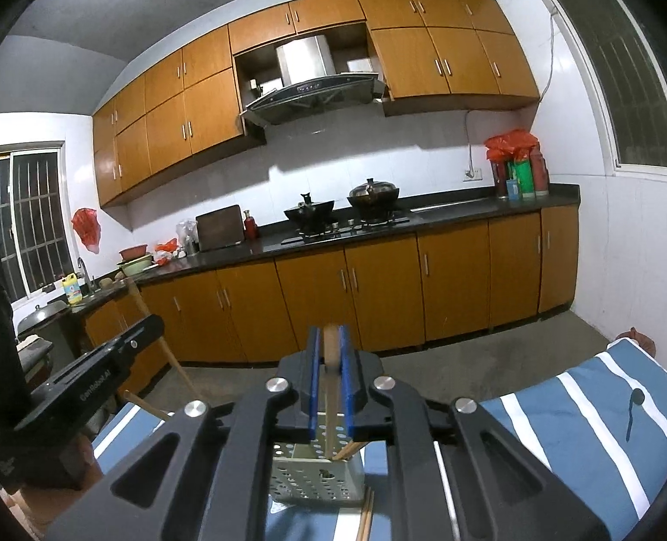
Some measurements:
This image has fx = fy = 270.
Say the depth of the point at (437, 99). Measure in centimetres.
134.3 cm
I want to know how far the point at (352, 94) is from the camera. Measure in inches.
56.7 in
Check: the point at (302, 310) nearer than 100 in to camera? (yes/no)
yes
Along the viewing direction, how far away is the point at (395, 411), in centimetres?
6.3 cm
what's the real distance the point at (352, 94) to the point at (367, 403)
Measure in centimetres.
180.8 cm
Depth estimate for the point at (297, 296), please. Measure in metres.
1.479 m
